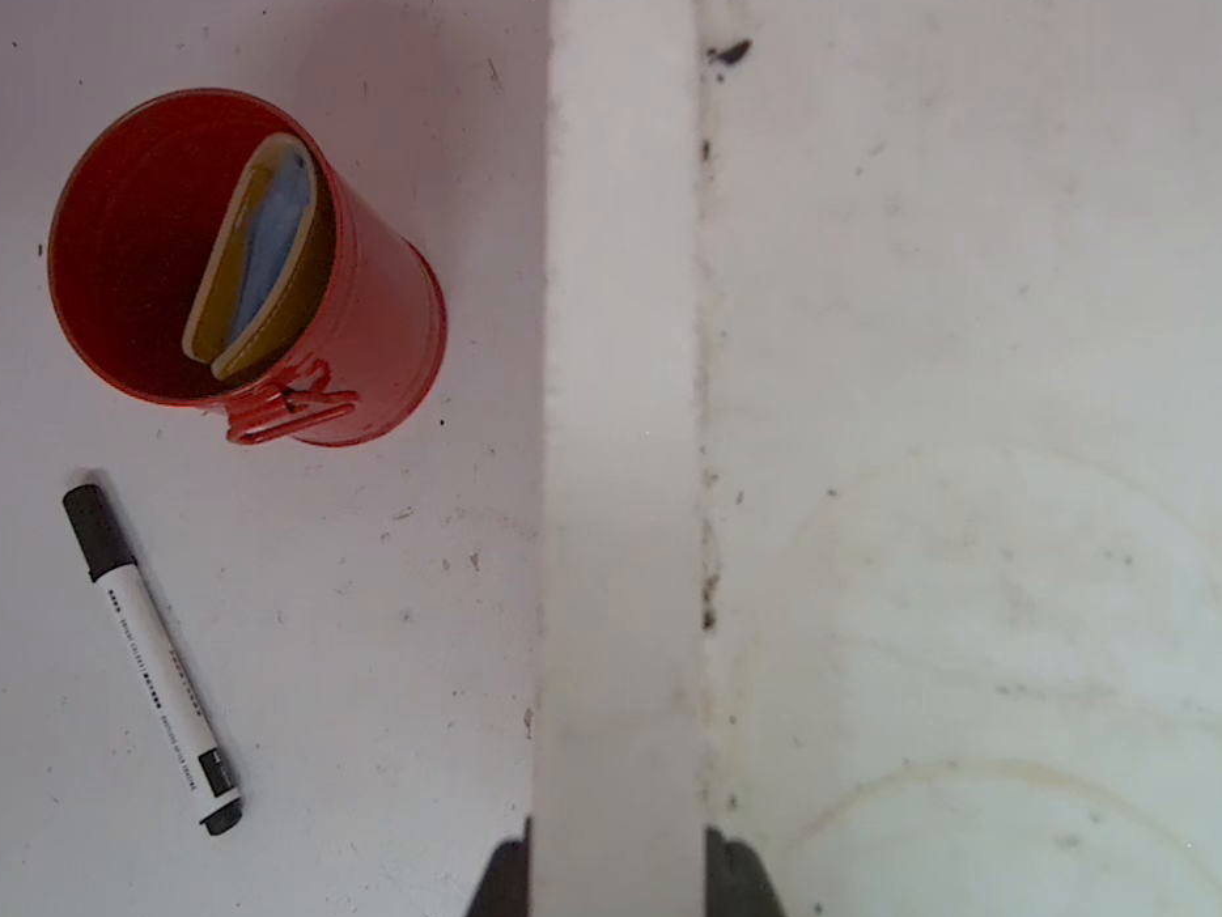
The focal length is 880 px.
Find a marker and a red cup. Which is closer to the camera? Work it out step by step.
Marker: at (158, 669), depth: about 35.6 cm
Red cup: at (151, 185), depth: about 29.1 cm
Comparison: 29.1 < 35.6
Answer: red cup
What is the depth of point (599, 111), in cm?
9.1
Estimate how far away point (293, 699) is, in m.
0.357
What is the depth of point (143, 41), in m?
0.412
